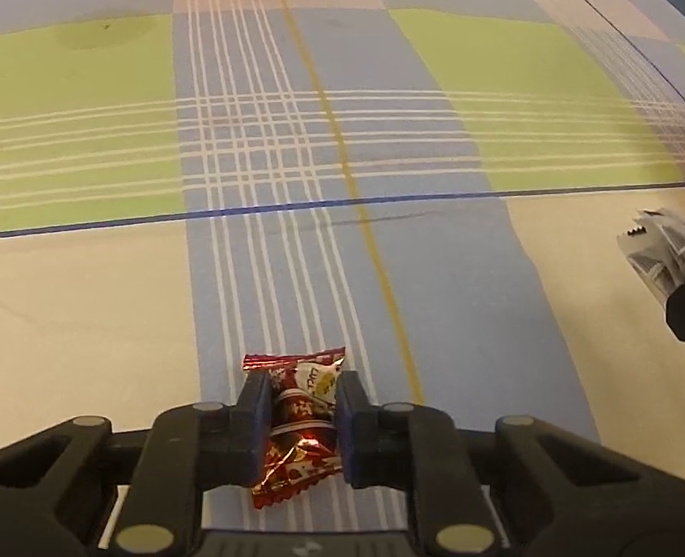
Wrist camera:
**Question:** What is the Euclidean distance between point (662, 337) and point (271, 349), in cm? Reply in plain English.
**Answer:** Close to 18cm.

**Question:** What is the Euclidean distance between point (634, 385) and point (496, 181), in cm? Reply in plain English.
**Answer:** Close to 12cm.

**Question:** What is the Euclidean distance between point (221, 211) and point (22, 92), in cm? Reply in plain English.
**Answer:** Close to 15cm.

